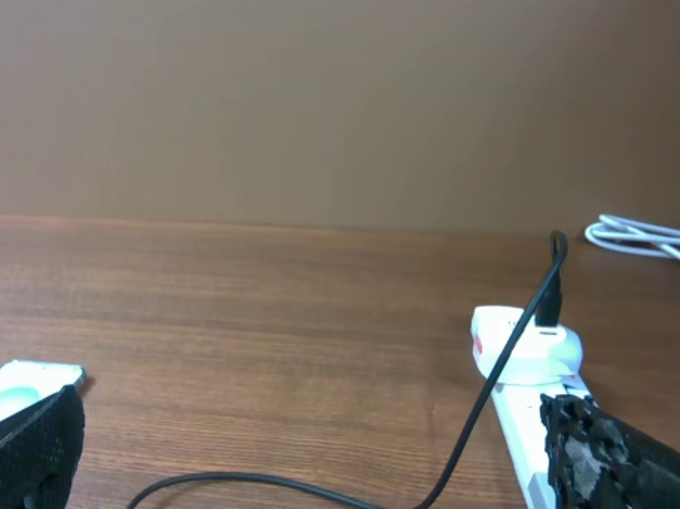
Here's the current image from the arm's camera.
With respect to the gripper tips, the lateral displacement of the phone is 218 millimeters to the left.
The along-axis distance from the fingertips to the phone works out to 207 millimeters.
